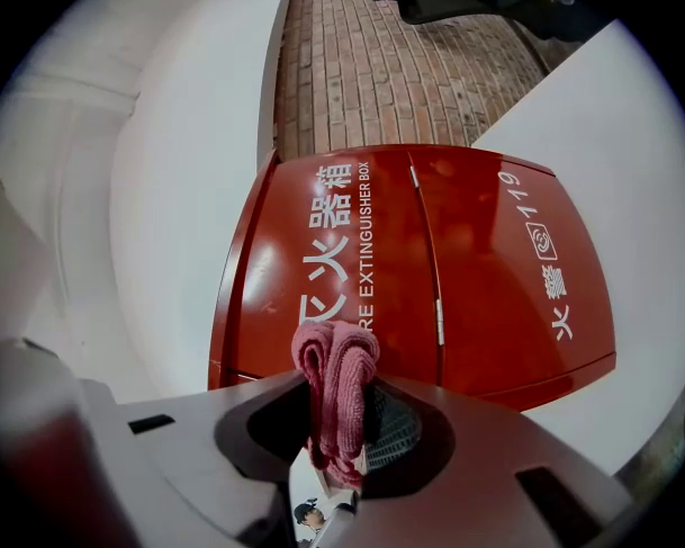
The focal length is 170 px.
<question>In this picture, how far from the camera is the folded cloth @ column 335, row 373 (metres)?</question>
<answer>Looks like 0.081 m.</answer>
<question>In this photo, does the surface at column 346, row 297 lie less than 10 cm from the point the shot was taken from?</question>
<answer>nope</answer>
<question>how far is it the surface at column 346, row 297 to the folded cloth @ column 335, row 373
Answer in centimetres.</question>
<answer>Around 7.1 cm.</answer>
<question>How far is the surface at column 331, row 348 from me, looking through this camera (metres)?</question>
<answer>0.087 m or so.</answer>
